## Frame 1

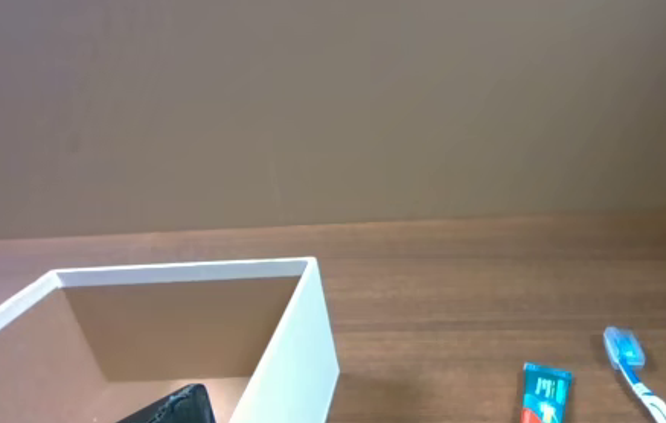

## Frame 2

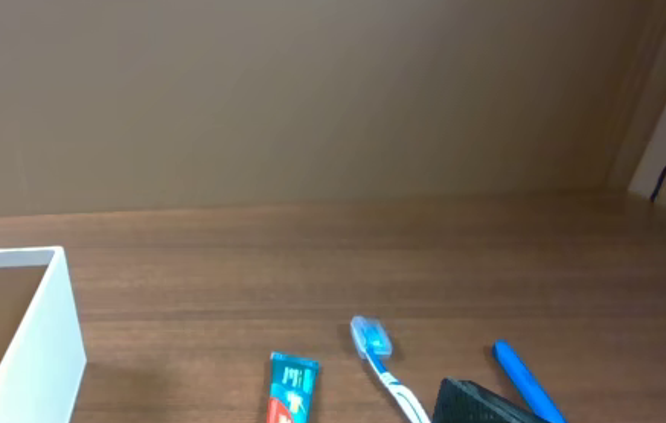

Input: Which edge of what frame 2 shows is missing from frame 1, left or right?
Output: right
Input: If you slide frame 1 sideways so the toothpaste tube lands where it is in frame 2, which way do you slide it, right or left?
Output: left
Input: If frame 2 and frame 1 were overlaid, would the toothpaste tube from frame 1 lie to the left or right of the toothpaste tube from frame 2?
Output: right
